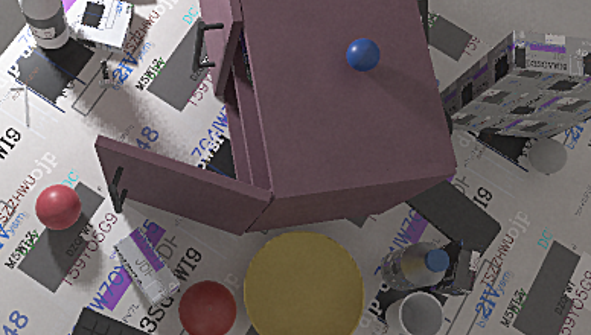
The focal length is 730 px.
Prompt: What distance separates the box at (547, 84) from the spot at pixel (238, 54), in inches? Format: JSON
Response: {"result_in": 16.4}

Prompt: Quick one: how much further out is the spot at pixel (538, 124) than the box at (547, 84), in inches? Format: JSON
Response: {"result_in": 6.7}

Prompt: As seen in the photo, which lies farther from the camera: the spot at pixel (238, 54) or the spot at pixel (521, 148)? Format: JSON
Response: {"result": "spot at pixel (521, 148)"}

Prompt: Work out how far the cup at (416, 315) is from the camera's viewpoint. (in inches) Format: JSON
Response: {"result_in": 45.0}

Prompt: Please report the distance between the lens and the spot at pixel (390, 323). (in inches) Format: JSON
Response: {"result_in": 44.1}

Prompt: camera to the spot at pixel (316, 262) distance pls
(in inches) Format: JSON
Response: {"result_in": 44.9}

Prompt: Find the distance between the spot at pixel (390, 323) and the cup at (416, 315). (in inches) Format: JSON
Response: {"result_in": 1.9}

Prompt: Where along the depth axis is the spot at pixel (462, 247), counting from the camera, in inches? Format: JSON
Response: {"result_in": 43.3}

